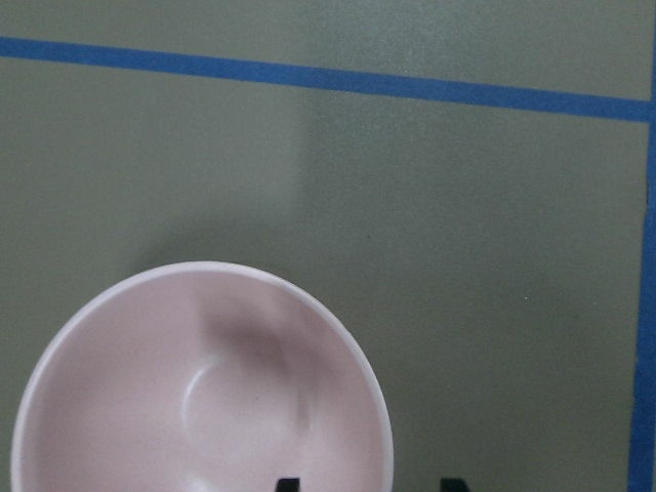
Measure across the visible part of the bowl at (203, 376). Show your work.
Physical size: about 11.0 cm
Edge pixels: (31, 376), (374, 376)
Size in the image = 374 - 31 = 343 px
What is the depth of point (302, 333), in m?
0.18
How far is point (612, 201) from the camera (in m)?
0.21
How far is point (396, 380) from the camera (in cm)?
20.2
